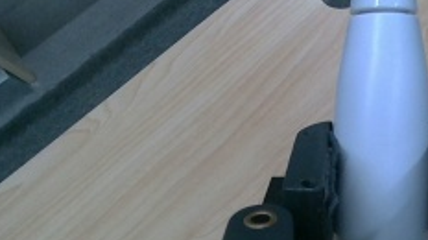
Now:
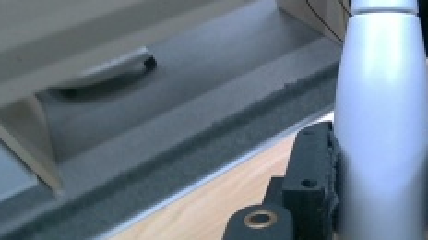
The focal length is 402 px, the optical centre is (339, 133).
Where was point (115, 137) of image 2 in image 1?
[73, 19]
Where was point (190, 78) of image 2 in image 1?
out of view
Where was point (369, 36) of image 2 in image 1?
moved
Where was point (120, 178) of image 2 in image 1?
[93, 61]
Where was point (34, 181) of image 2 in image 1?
[4, 76]
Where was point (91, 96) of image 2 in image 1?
out of view
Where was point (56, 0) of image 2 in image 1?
out of view
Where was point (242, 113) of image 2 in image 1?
out of view
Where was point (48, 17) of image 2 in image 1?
out of view
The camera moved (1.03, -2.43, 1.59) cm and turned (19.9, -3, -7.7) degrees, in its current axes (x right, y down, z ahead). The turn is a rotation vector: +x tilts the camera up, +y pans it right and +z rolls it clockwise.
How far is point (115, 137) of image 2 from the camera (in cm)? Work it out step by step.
Same point in image 1: (73, 19)
Lens distortion: small
With the camera's turn undone = (73, 19) rotated by (-19.9, 3, 7.7) degrees = (121, 132)
Disparity in x = 121 - 115 = 6 px, too small to triangulate
Depth ≈ 145.8 cm
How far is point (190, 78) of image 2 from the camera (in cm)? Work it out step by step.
Same point in image 1: out of view, so can't triangulate
Depth ≈ 168.7 cm
